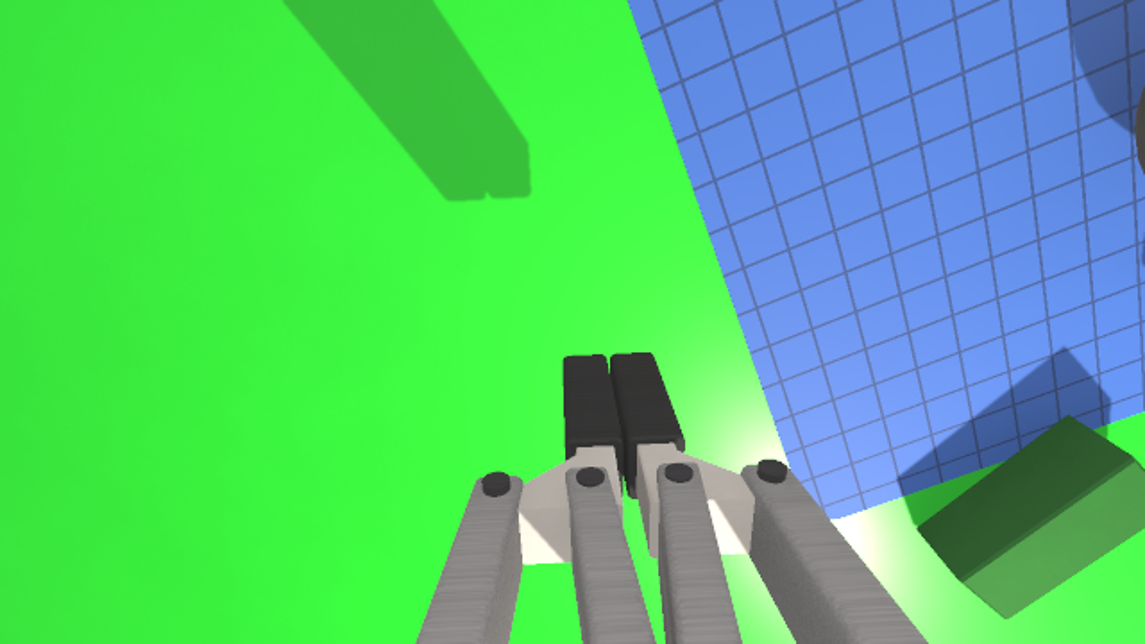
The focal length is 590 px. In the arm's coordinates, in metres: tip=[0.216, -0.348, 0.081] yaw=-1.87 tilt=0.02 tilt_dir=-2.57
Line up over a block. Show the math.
Block: pixel (1040, 517)
Going straight down, the gripper lands at: (596, 320)
Error right in the picture ≈ 0.135 m
Error up in the picture ≈ -0.065 m
Picture right, in the arm's axes = (cos(yaw), sin(yaw)) = (cos(-1.87), sin(-1.87)) = (-0.295, -0.956)
Picture up, in the arm's axes = (-sin(yaw), cos(yaw)) = (0.956, -0.295)
Move = error right × picture right + error up × picture up = 0.135 × (-0.295, -0.956) + (-0.065) × (0.956, -0.295) = (-0.102, -0.110) m
Goal = tip + move = (0.216, -0.348) + (-0.102, -0.110) = (0.114, -0.458) m
Length of the move = √((-0.102)² + (-0.110)²) = 0.150 m
Lined up before the move (within 0.02 m)? 0.150 ≥ 0.02, so no
